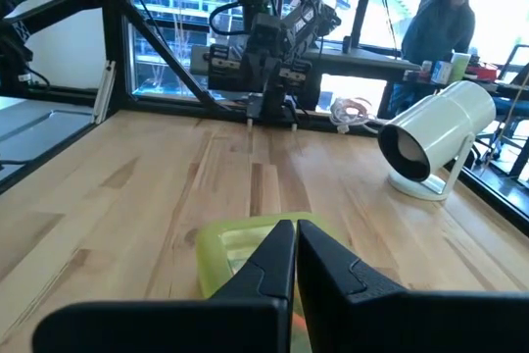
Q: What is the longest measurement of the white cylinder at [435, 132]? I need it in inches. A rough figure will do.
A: 8 in
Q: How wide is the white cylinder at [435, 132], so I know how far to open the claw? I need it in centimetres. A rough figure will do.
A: 12 cm
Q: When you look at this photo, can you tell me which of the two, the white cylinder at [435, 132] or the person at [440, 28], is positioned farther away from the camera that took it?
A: The person
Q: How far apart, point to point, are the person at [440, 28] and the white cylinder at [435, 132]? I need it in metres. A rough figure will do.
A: 2.14 m
